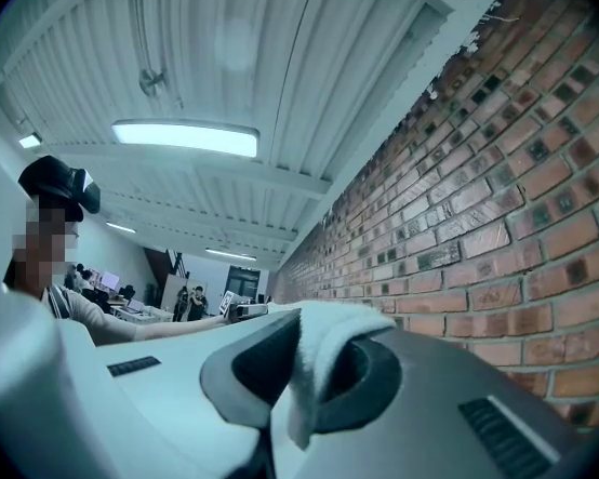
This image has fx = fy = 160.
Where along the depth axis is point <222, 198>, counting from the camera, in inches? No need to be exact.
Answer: 87
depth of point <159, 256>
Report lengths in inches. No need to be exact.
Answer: 220
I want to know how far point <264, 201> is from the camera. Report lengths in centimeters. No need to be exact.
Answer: 218
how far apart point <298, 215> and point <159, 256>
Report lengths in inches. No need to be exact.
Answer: 263
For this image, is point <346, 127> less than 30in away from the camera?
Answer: No
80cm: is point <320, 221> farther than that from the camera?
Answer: Yes
